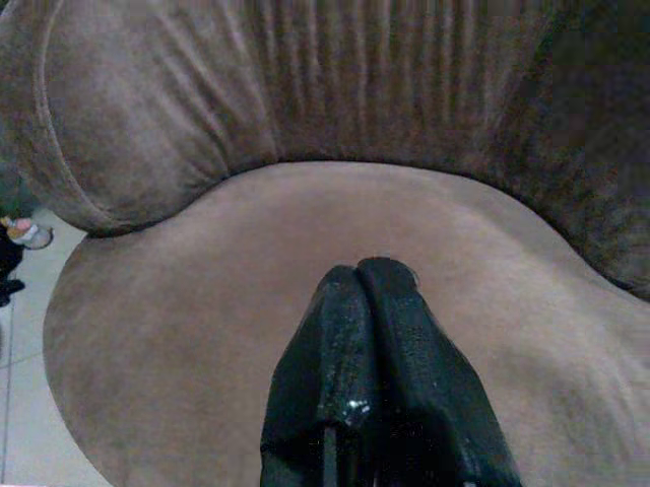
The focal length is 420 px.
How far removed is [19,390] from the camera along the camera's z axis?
0.793m

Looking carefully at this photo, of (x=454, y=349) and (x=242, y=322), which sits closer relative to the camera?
(x=454, y=349)

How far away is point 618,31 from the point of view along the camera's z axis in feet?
1.457

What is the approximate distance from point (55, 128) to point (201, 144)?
17.5 centimetres

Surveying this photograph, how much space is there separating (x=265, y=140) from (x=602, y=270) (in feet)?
1.587

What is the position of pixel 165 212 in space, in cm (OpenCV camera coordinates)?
(-22.4, -4.1, 56.7)

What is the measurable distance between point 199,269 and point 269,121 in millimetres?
253

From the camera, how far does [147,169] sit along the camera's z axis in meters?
0.526

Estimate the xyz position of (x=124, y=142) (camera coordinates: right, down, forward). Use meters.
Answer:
(-0.246, -0.121, 0.496)

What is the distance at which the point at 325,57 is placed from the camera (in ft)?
1.851

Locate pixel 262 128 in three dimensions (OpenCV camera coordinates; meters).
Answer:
(-0.098, -0.170, 0.615)

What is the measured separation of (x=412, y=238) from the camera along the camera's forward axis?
51.2cm

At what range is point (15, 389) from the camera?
2.609ft

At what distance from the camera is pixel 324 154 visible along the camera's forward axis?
2.114 ft

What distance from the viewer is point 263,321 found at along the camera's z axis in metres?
0.429

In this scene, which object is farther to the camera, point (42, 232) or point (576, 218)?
point (42, 232)

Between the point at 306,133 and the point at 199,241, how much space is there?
232 millimetres

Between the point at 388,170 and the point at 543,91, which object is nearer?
the point at 543,91

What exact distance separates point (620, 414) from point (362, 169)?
1.403ft

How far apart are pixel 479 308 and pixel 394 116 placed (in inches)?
11.93

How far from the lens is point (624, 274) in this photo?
18.66 inches

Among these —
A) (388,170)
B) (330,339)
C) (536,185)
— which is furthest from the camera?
(388,170)

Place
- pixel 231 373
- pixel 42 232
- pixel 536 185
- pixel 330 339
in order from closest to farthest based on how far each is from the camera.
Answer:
1. pixel 330 339
2. pixel 231 373
3. pixel 536 185
4. pixel 42 232
